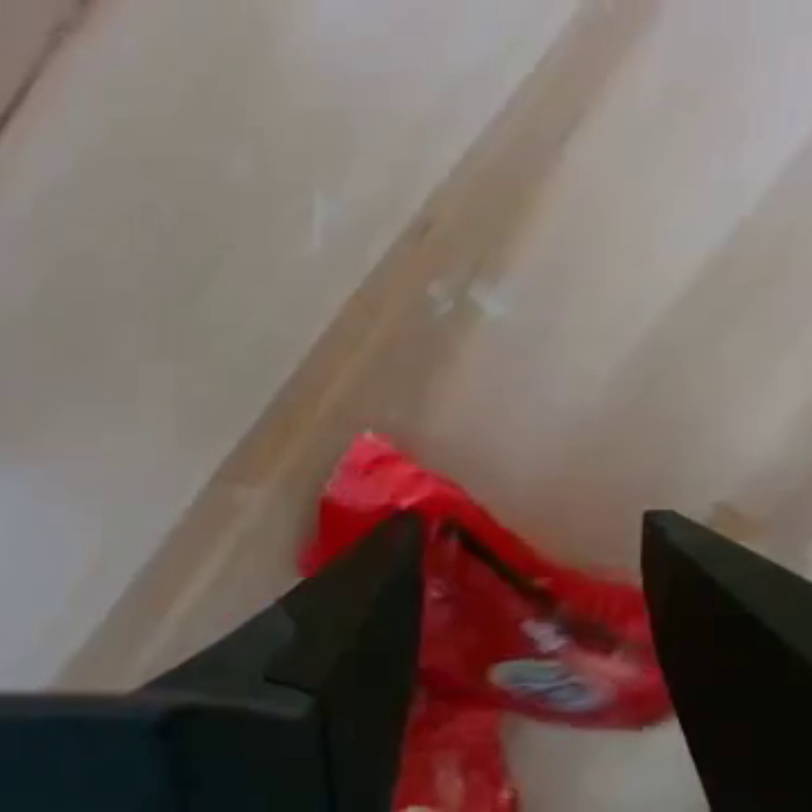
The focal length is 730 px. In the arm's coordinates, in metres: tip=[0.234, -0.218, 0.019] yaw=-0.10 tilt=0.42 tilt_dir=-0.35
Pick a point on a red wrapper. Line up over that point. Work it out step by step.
Red wrapper: pixel (497, 621)
Spot straight below the gripper: (474, 468)
Offset right in the picture ≈ -0.003 m
Offset up in the picture ≈ -0.021 m
Picture right, in the arm's axes = (cos(yaw), sin(yaw)) = (cos(-0.10), sin(-0.10)) = (0.995, -0.100)
Picture up, in the arm's axes = (-sin(yaw), cos(yaw)) = (0.100, 0.995)
Move = offset right × picture right + offset up × picture up = -0.003 × (0.995, -0.100) + (-0.021) × (0.100, 0.995) = (-0.005, -0.021) m
Target = tip + move = (0.234, -0.218) + (-0.005, -0.021) = (0.229, -0.239) m
Distance to move = √((-0.005)² + (-0.021)²) = 0.022 m
Lined up before moving (within 0.02 m)? 0.022 ≥ 0.02, so no
